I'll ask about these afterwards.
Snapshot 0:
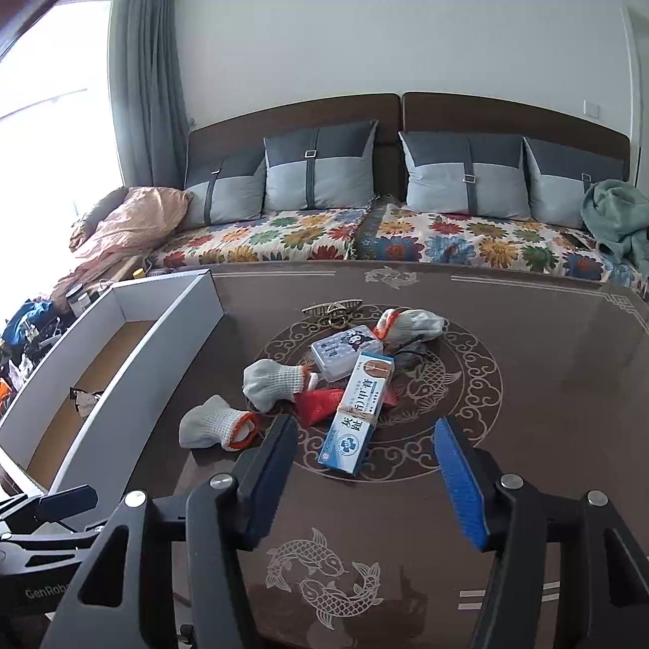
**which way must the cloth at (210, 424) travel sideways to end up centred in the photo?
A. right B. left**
A. right

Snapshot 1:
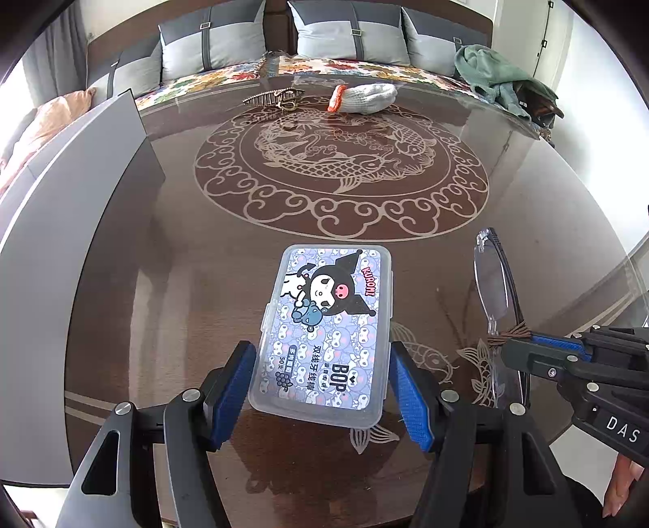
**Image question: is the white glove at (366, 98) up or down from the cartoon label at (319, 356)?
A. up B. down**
A. up

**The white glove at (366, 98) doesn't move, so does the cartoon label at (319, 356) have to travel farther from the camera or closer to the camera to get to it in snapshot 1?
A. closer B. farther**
B. farther

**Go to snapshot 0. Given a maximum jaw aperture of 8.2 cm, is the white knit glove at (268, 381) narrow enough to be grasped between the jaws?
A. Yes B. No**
A. Yes

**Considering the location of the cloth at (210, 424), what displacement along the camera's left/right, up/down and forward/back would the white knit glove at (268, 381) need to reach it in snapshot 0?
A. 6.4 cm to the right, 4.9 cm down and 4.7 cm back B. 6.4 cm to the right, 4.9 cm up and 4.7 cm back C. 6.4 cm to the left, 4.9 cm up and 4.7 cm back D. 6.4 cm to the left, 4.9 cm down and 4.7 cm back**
D. 6.4 cm to the left, 4.9 cm down and 4.7 cm back

